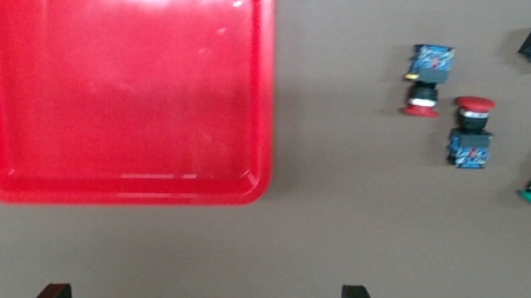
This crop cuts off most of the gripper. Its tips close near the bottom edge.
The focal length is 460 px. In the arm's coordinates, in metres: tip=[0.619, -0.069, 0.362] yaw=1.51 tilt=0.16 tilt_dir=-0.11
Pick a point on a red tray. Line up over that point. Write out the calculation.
Red tray: pixel (115, 83)
Going straight down, the gripper lands at: (230, 98)
Gap right in the image ≈ -0.129 m
Gap up in the image ≈ 0.020 m
Image right, in the arm's axes = (cos(yaw), sin(yaw)) = (cos(1.51), sin(1.51)) = (0.061, 0.998)
Image up, in the arm's axes = (-sin(yaw), cos(yaw)) = (-0.998, 0.061)
Move = gap right × image right + gap up × image up = -0.129 × (0.061, 0.998) + 0.020 × (-0.998, 0.061) = (-0.028, -0.128) m
Goal = tip + move = (0.619, -0.069) + (-0.028, -0.128) = (0.591, -0.197) m
Distance to move = √((-0.028)² + (-0.128)²) = 0.131 m
Lined up before moving (within 0.02 m)? 0.131 ≥ 0.02, so no
